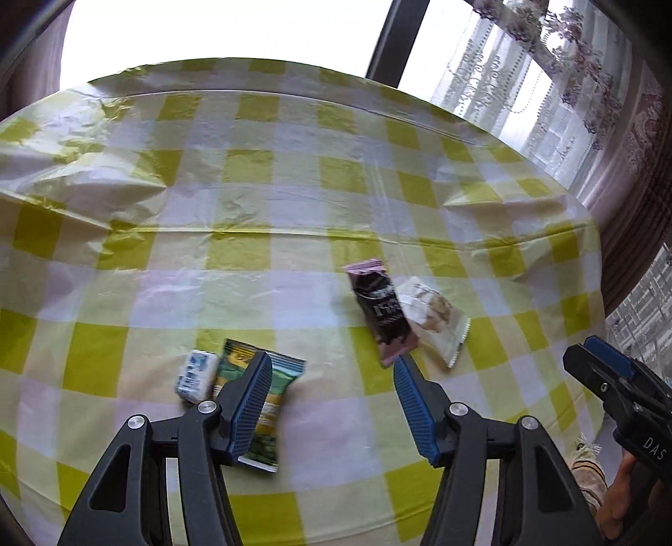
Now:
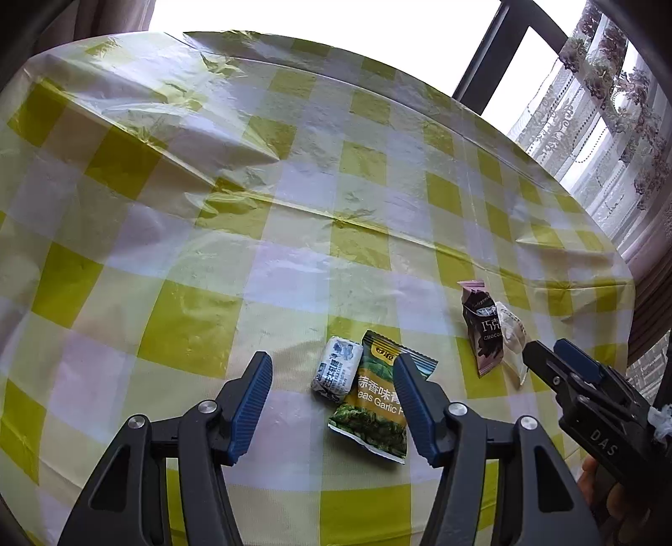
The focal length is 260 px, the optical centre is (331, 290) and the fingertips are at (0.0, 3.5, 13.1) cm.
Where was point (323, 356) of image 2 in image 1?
[181, 369]
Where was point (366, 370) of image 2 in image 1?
[221, 379]
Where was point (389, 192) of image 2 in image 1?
[274, 189]
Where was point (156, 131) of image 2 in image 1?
[56, 195]
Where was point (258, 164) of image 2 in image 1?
[146, 197]
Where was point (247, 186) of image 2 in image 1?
[136, 222]
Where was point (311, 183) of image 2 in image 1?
[193, 202]
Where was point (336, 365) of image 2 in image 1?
[191, 376]
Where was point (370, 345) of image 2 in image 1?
[229, 353]
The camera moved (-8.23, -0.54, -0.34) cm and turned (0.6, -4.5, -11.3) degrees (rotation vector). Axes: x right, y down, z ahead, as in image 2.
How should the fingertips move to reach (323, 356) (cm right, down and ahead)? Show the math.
Same point in image 1: (181, 369)
Lens distortion: too large to triangulate
Estimated depth ≈ 14.2 cm
Right of the camera = (x - centre x) · depth / focal length = (323 - 331) · 14.2 / 260 = -0.4 cm
Down from the camera = (y - centre y) · depth / focal length = (356 - 290) · 14.2 / 260 = 3.6 cm
From the fingertips = (right, down, depth) - fingertips = (-0.4, 3.6, 14.2) - (0.0, 3.5, 13.1) = (-0.4, 0.1, 1.1) cm
Would the fingertips close on that exact spot? maybe
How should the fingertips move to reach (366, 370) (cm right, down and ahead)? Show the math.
Same point in image 1: (221, 379)
Lens distortion: too large to triangulate
Estimated depth ≈ 14.3 cm
Right of the camera ≈ 2.0 cm
Down from the camera ≈ 4.6 cm
From the fingertips = (right, down, depth) - fingertips = (2.0, 4.6, 14.3) - (0.0, 3.5, 13.1) = (2.0, 1.1, 1.2) cm
Would the fingertips close on that exact spot? maybe
